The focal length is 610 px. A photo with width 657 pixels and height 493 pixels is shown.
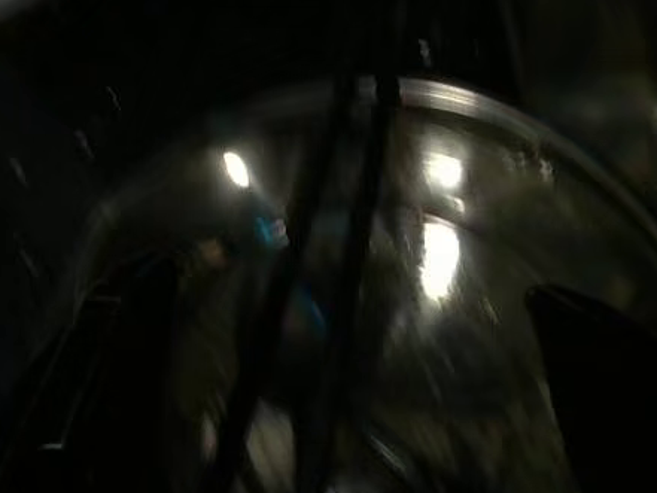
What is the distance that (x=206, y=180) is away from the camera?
0.182 meters

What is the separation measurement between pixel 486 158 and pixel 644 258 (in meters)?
0.050

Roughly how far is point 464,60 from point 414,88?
4.66 inches

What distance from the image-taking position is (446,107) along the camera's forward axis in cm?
18.1

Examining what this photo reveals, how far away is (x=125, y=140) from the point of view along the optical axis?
0.948 ft

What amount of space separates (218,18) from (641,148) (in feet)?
1.130

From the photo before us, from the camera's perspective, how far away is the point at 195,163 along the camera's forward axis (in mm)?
191

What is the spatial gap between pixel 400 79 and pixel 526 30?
271 mm

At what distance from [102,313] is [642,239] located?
14.0 centimetres

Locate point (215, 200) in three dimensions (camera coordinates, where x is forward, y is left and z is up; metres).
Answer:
(0.179, 0.034, 0.014)

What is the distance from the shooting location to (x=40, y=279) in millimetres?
261

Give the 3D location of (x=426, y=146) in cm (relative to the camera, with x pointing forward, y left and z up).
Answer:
(18.2, -3.0, 3.1)

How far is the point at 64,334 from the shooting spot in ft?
0.270

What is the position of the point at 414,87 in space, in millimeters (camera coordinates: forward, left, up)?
(184, -27, 49)

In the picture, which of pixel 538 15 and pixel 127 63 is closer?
pixel 127 63

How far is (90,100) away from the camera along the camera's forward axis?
0.994 feet

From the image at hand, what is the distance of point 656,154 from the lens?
46.4 cm

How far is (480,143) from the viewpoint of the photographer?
180 mm

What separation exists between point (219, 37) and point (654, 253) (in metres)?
0.236
